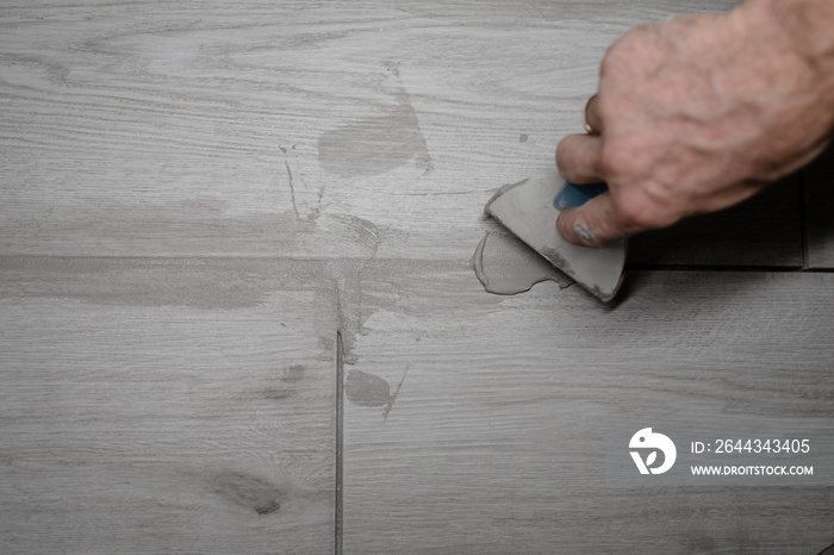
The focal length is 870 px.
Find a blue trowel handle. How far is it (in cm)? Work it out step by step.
Pixel: (577, 194)
Opposite edges: (553, 201), (607, 185)
Size in the image = √((607 − 553)² + (201 − 185)²) = 56 px
Real size ≈ 2.8 cm
Distance from the camera = focal length × real size / size in the image = 870 × 2.8 / 56 = 43.5 cm
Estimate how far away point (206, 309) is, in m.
0.44
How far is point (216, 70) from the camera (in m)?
0.45
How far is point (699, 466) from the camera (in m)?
0.45
